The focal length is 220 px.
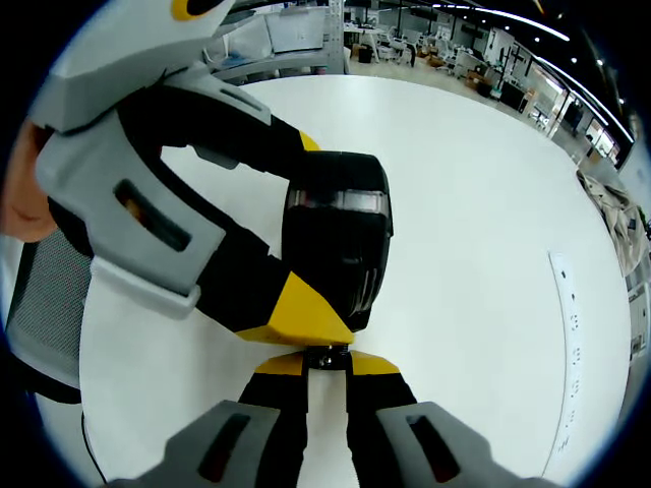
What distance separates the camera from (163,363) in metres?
0.116

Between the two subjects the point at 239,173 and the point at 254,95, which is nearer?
the point at 239,173

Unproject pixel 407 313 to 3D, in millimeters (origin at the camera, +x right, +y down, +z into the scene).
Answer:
(54, 43, 137)

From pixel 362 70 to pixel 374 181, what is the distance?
3.587 m

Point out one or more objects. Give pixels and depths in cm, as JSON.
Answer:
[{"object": "case", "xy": [342, 238], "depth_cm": 7.5}]

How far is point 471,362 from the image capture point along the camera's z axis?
11.7 centimetres

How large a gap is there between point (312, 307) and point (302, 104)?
0.335 m

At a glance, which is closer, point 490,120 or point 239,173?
point 239,173

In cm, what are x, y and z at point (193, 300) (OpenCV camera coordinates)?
(-3.3, 1.2, 4.4)

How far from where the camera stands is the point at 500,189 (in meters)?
0.197

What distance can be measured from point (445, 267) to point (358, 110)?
257 millimetres

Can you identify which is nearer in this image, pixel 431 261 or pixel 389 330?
pixel 389 330

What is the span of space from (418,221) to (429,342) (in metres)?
0.100

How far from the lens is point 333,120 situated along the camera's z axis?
0.832 ft

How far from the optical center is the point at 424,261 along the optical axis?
6.10 inches

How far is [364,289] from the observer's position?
0.082m

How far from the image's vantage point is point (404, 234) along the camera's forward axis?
0.547 feet

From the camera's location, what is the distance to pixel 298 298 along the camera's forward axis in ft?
0.216
